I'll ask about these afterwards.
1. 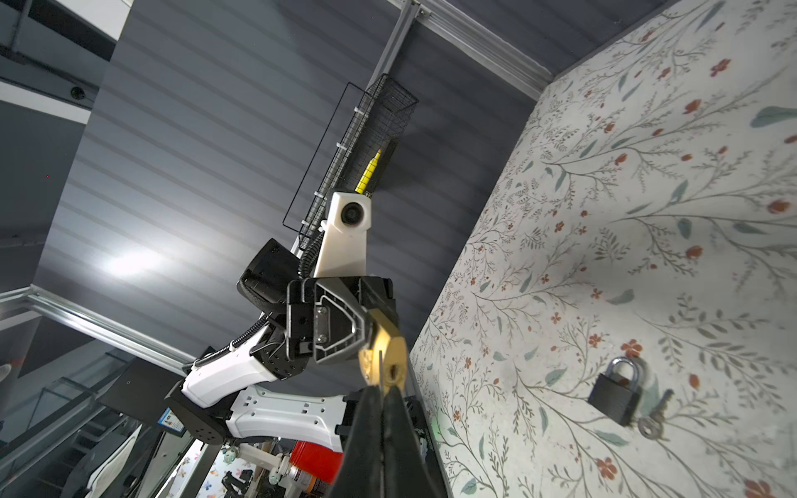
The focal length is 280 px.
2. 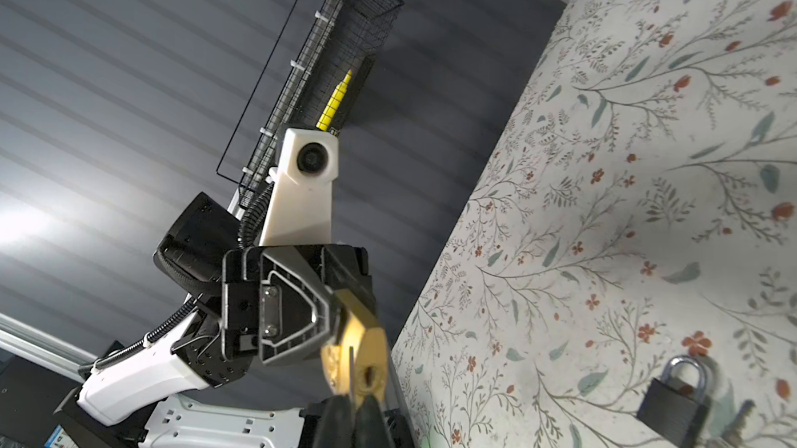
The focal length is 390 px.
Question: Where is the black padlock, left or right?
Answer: Right

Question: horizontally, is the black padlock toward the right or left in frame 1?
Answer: Right

